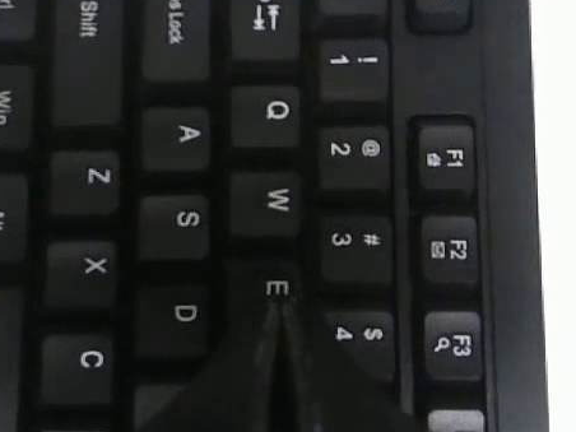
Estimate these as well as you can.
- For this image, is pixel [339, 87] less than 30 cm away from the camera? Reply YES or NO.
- YES
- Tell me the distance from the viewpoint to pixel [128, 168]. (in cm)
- 13.3 cm
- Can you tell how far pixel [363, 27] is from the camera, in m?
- 0.136 m
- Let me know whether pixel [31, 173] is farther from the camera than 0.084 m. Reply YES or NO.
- YES
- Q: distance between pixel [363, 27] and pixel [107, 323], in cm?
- 8.3 cm
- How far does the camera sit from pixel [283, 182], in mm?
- 131 mm
